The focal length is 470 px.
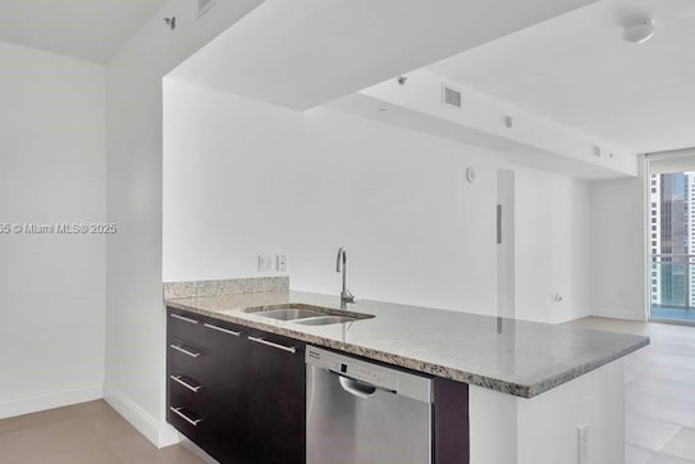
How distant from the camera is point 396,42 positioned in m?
2.34

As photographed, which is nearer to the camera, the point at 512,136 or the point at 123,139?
the point at 123,139

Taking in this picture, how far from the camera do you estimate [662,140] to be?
635cm

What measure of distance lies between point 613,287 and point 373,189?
5.65 m

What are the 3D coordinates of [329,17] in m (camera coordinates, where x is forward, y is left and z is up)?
(2.06, 0.08, 0.94)

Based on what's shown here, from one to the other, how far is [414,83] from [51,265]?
308cm

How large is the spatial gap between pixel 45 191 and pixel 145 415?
1795 millimetres

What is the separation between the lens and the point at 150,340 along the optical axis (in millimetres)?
2994

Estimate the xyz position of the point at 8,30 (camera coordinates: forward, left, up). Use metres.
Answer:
(3.18, 2.25, 1.34)

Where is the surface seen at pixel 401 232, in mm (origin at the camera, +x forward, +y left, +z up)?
(4376, -503, -5)

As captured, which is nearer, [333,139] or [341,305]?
[341,305]

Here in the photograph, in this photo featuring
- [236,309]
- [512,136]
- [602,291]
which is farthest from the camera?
[602,291]

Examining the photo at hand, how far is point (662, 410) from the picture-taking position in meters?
3.40

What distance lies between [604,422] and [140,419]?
2.72 metres

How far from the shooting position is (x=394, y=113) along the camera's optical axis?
3843 mm

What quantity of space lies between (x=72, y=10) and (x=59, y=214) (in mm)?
1461

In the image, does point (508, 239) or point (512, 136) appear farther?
point (508, 239)

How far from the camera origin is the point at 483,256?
5291mm

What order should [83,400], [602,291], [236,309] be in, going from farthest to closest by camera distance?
[602,291]
[83,400]
[236,309]

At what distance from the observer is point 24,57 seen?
11.3 feet

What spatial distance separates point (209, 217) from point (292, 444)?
163 cm

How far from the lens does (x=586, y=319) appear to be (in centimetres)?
752

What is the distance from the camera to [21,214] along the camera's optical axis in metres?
3.41
